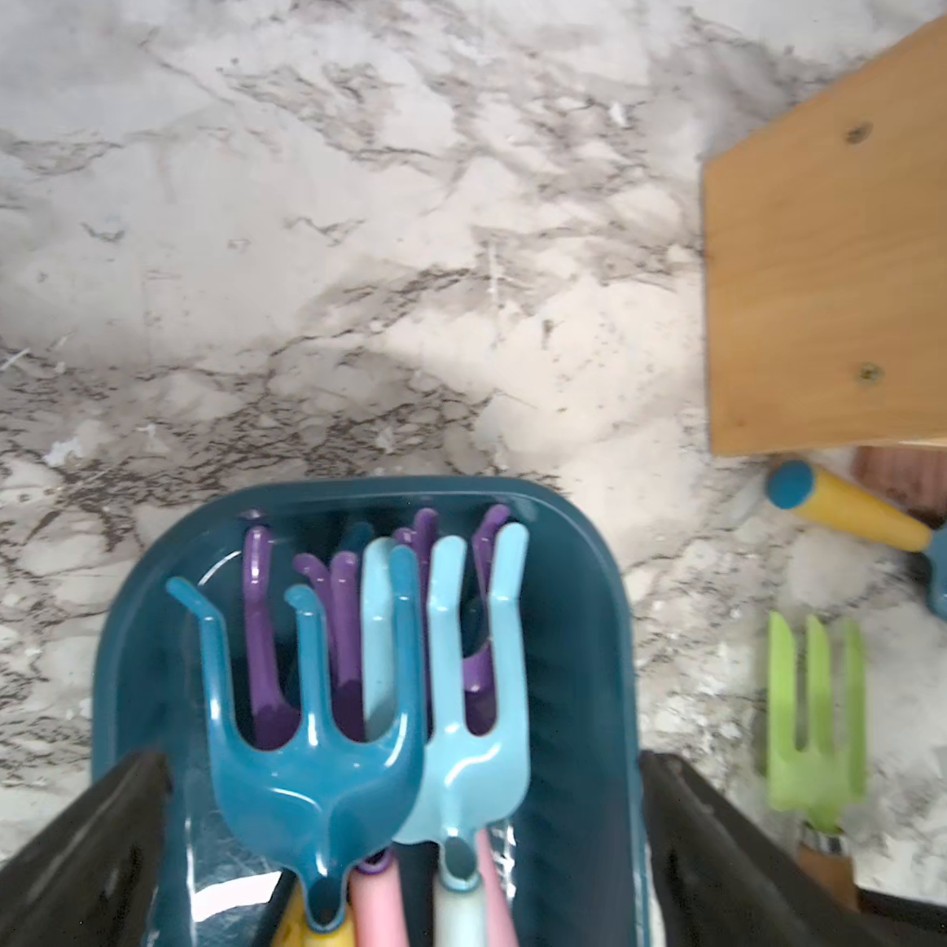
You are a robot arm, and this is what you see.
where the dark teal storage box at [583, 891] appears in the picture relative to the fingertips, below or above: below
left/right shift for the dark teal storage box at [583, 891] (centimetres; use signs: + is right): 6.8
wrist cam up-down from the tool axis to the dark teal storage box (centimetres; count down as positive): 13.4
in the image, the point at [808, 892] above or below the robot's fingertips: below
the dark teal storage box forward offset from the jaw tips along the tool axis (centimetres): 5.2
